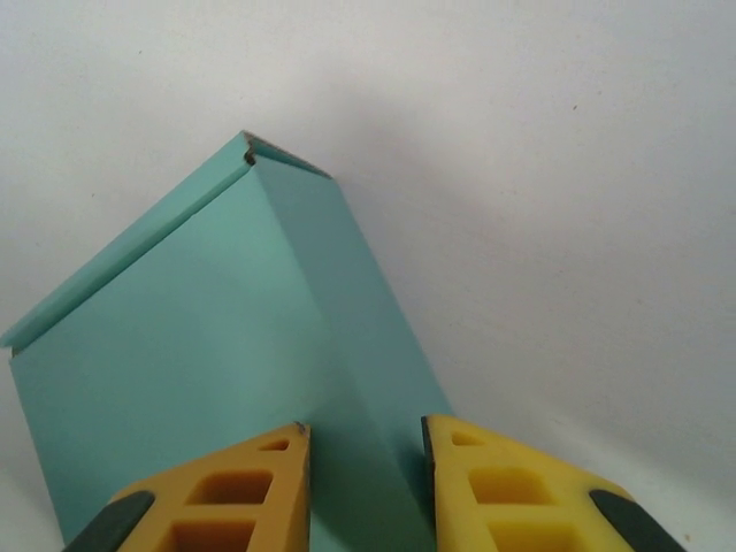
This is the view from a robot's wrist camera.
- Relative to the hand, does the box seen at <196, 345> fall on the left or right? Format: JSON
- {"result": "left"}
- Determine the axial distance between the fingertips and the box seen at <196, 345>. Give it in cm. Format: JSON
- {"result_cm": 1.7}
